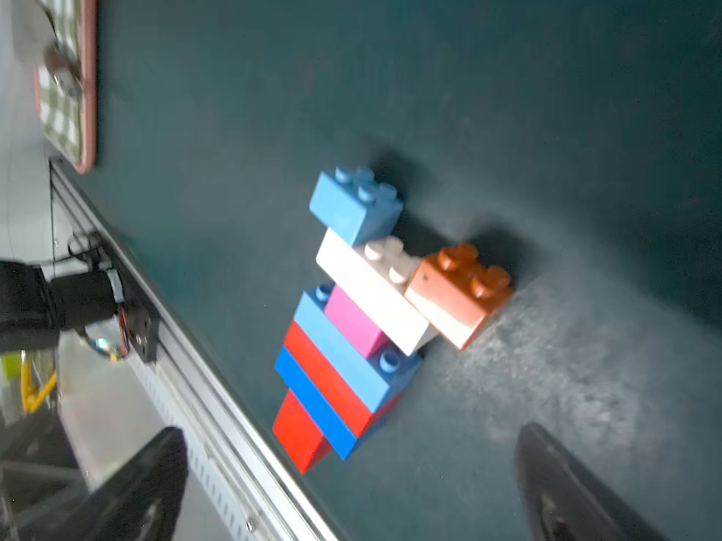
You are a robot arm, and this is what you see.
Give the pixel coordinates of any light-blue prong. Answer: [356, 206]
